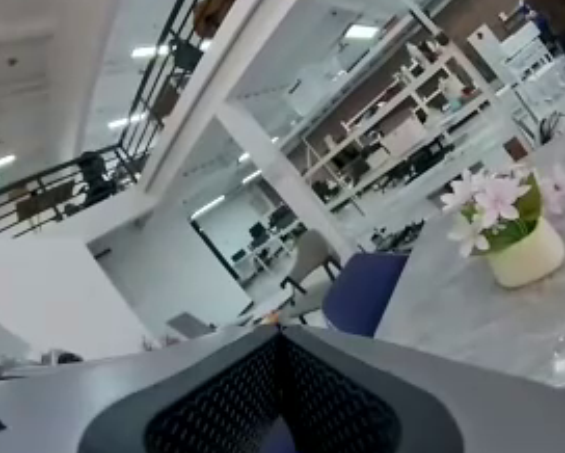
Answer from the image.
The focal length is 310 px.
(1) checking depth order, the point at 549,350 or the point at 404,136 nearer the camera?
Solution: point at 549,350
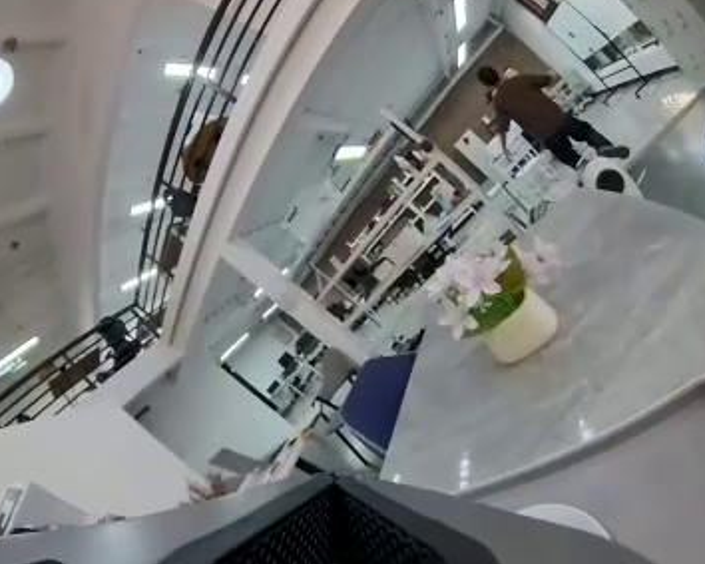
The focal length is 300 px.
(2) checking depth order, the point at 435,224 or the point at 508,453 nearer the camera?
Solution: point at 508,453
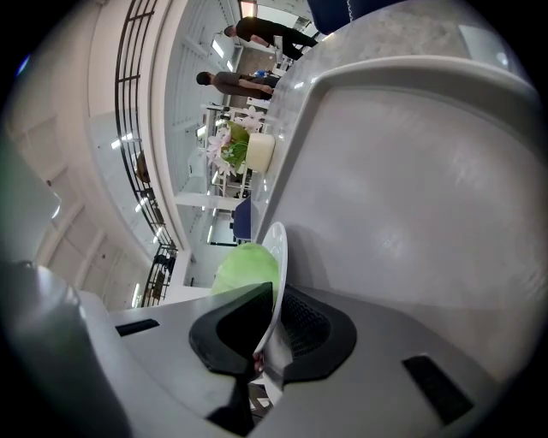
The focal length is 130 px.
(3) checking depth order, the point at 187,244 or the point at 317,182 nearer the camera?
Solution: point at 317,182
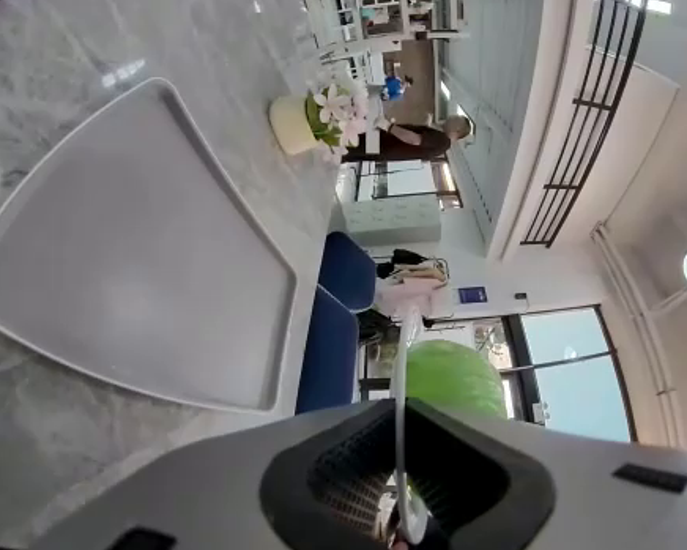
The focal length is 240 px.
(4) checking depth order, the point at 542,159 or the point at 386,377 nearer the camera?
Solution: point at 542,159
